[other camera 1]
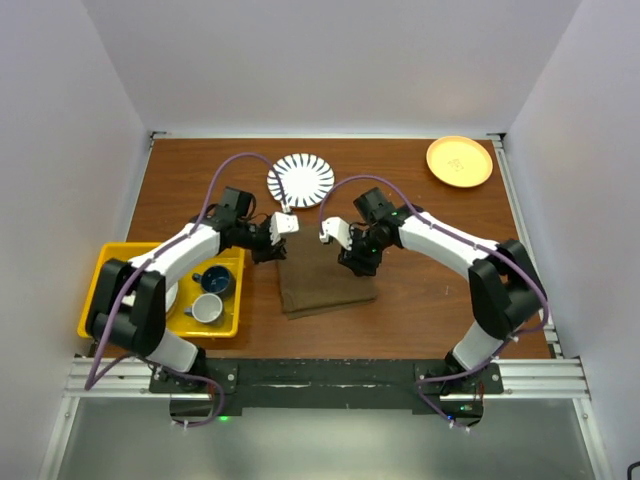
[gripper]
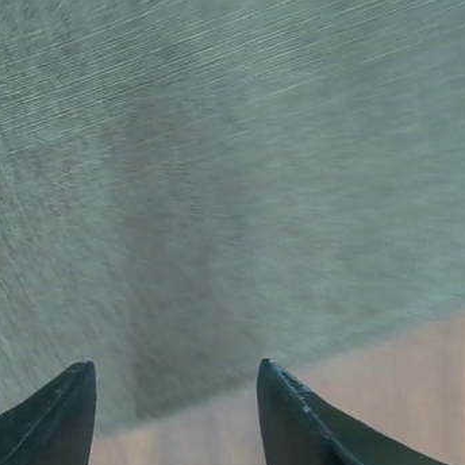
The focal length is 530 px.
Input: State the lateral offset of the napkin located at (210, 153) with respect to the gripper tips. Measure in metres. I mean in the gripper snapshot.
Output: Right: 0.01 metres
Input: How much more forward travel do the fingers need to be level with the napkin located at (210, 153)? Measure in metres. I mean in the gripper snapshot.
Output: ~0.07 metres
